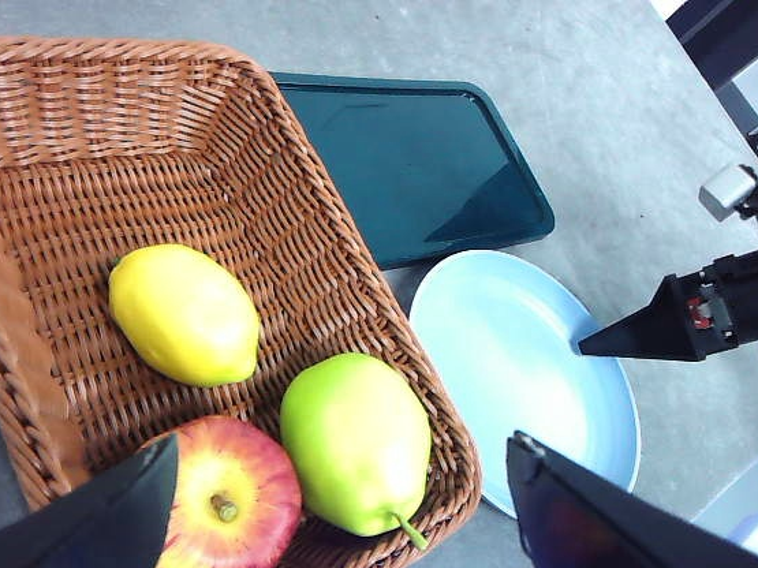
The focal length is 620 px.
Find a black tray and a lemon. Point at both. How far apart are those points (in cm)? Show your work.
Black tray: pixel (417, 164), depth: about 48.9 cm
Lemon: pixel (186, 314), depth: about 27.3 cm
Offset across the image: about 17.7 cm
Depth offset = 48.9 - 27.3 = 21.6 cm
Distance = sqrt(offset across the image^2 + depth offset^2) = sqrt(17.7^2 + 21.6^2) = 27.9 cm
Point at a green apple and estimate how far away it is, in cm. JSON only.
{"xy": [355, 437], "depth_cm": 26.2}
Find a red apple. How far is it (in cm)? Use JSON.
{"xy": [227, 507], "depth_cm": 23.5}
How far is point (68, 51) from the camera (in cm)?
30.5
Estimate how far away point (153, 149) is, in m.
0.367
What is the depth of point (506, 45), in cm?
64.6
